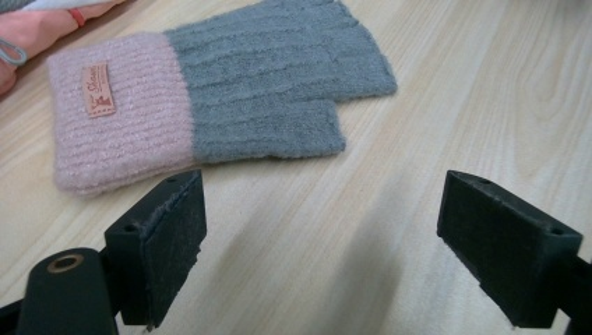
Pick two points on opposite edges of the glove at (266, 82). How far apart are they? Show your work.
True size ≈ 15.3 cm
Opposite edges: (57, 117), (387, 62)
Apparent size = √((387 - 57)² + (117 - 62)²) = 335 px
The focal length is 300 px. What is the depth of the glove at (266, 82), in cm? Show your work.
Depth = focal length · true size / apparent size = 300 · 15.3 / 335 = 13.7 cm
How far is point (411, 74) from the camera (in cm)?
16.4
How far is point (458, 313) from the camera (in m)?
0.110
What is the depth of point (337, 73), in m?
0.151
